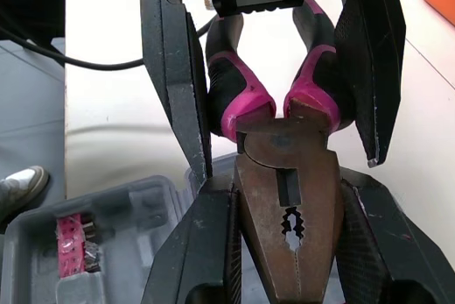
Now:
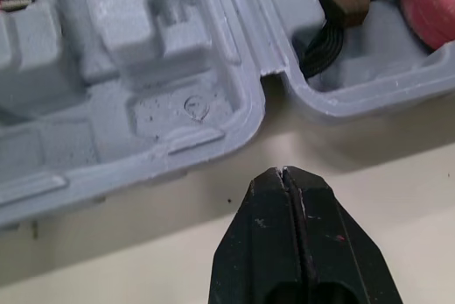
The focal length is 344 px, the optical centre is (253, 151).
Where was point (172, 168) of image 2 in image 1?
out of view
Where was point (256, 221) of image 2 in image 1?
on the gripper
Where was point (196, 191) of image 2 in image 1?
out of view
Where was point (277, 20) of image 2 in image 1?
out of view
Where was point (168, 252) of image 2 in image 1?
out of view
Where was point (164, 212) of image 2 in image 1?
out of view
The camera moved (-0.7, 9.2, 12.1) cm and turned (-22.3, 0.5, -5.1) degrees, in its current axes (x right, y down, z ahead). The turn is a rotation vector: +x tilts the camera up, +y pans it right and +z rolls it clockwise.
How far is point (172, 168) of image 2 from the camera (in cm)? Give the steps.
In image 1: out of view, so can't triangulate
Depth by eye ≈ 8.9 cm
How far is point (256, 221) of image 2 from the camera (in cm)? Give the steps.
In image 1: it moves with the camera, so can't triangulate
Depth by eye ≈ 6.9 cm
